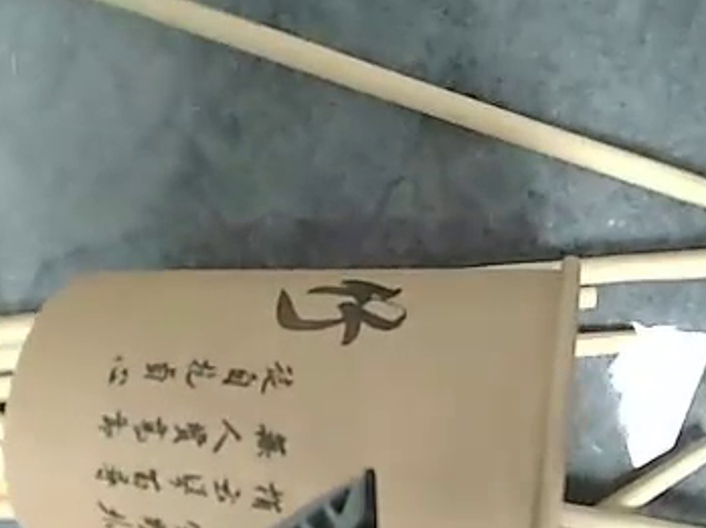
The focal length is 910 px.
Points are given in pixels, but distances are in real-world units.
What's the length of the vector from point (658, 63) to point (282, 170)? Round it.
8 centimetres
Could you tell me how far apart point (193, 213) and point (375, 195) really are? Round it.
4 centimetres
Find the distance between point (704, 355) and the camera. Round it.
18 centimetres
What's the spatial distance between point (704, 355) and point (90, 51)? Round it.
14 centimetres
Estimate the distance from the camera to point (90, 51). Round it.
19 centimetres
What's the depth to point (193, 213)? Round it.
20 centimetres
